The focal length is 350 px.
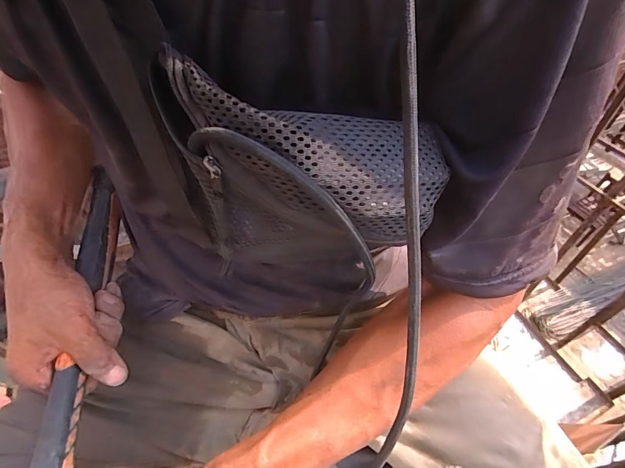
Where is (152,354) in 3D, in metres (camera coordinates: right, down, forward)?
(-0.160, 0.121, 0.357)

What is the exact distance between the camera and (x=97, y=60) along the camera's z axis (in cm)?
17.8

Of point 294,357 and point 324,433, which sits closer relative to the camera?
point 324,433

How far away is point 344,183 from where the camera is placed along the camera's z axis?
156mm

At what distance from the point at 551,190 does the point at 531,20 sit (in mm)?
95

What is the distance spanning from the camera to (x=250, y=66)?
0.180 metres

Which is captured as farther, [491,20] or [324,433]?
[324,433]

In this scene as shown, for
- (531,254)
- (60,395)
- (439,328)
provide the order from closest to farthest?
1. (531,254)
2. (439,328)
3. (60,395)

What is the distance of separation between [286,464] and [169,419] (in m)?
0.145

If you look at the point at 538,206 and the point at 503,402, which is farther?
the point at 503,402

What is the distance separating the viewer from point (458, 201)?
7.25 inches

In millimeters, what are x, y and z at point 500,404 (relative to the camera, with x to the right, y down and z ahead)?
(171, 155, 314)

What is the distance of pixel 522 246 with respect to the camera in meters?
0.218

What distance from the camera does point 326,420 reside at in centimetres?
25.5

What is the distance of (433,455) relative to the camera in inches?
11.80

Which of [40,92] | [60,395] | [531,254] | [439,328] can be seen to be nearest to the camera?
[531,254]

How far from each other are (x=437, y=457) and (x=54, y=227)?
39.5 cm

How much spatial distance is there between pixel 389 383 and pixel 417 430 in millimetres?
92

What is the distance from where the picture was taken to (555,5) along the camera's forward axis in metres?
0.133

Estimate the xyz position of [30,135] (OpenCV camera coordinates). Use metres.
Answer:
(-0.270, -0.095, 0.345)

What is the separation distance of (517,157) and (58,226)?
37.0 centimetres

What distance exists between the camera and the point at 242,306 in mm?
321

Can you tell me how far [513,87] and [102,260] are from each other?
1.170 ft
